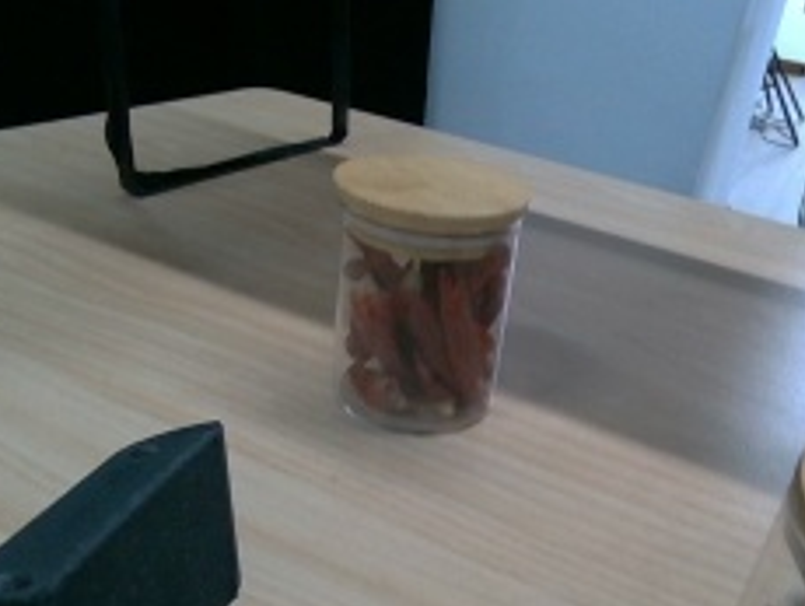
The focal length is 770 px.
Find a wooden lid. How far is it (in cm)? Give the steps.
Pixel: (446, 197)
Endpoints: (341, 196), (530, 196)
Size in pixels = 530 - 341 = 189 px
Physical size ≈ 5.3 cm
Distance from the camera = focal length * physical size / size in pixels = 770 * 5.3 / 189 = 21.6 cm
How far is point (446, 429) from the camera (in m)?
0.229
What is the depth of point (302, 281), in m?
0.315
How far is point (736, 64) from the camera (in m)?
1.792
